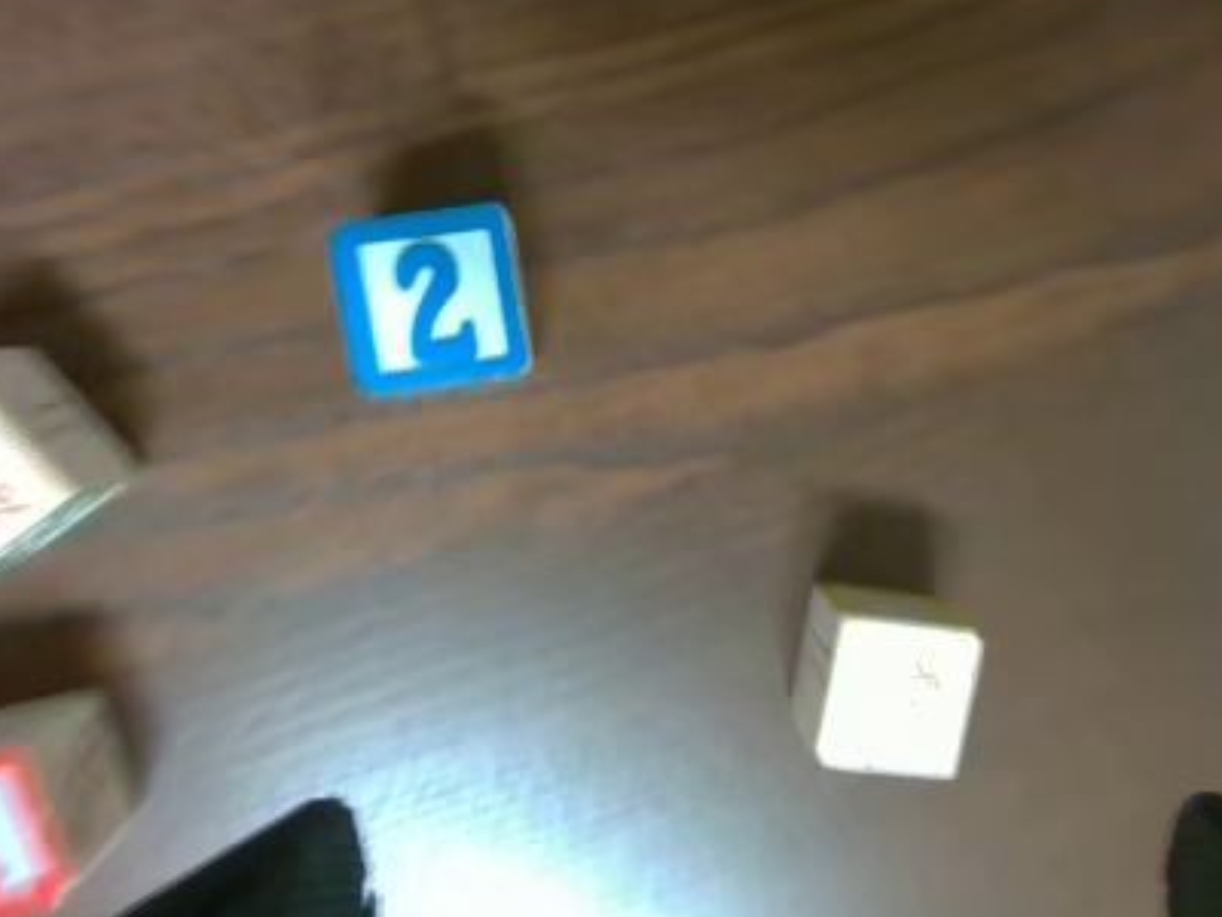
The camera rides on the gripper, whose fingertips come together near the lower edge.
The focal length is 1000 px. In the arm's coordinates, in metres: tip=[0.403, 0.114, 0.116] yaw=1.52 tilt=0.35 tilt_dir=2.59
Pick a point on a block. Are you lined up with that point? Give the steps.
Block: pixel (890, 655)
Spot straight below the gripper: (660, 596)
Offset right in the picture: about 0.043 m
Offset up in the picture: about -0.007 m
Picture right, in the arm's axes = (cos(yaw), sin(yaw)) = (cos(1.52), sin(1.52)) = (0.051, 0.999)
Picture up, in the arm's axes = (-sin(yaw), cos(yaw)) = (-0.999, 0.051)
Move = offset right * picture right + offset up * picture up = 0.043 * (0.051, 0.999) + (-0.007) * (-0.999, 0.051) = (0.009, 0.043) m
Goal = tip + move = (0.403, 0.114) + (0.009, 0.043) = (0.412, 0.157) m
Distance to move = sqrt(0.009^2 + 0.043^2) = 0.044 m
Lined up (within 0.02 m)? 0.044 >= 0.02, so no
